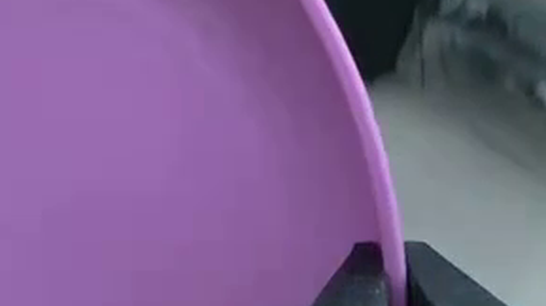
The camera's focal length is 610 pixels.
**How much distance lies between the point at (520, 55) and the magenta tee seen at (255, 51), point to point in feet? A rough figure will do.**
not in view

